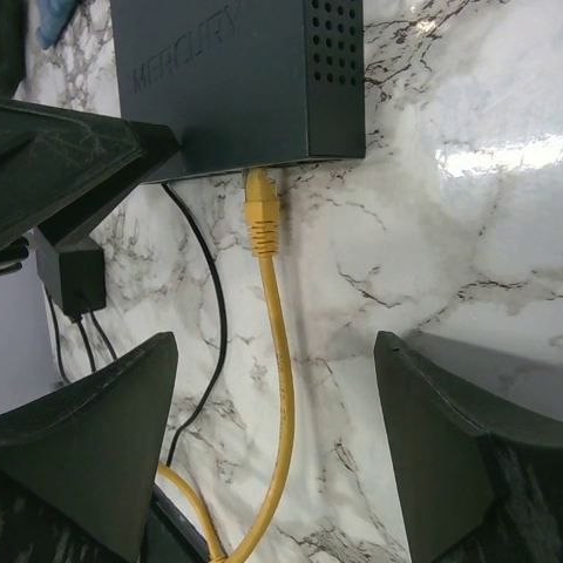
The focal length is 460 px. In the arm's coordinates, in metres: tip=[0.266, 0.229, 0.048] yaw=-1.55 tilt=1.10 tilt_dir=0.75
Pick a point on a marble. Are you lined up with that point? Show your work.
Marble: at (494, 233)
Where the gripper would land if lowered vertically: (350, 328)
Gap right in the image ≈ 0.054 m
Gap up in the image ≈ 0.036 m
Image right, in the arm's axes = (cos(yaw), sin(yaw)) = (cos(-1.55), sin(-1.55)) = (0.021, -1.000)
Image up, in the arm's axes = (-sin(yaw), cos(yaw)) = (1.000, 0.021)
Move = gap right * image right + gap up * image up = 0.054 * (0.021, -1.000) + 0.036 * (1.000, 0.021) = (0.037, -0.053) m
Target = tip + move = (0.266, 0.229) + (0.037, -0.053) = (0.303, 0.176) m
Distance to move = sqrt(0.037^2 + (-0.053)^2) = 0.065 m
Lined up (within 0.02 m)? 0.065 >= 0.02, so no
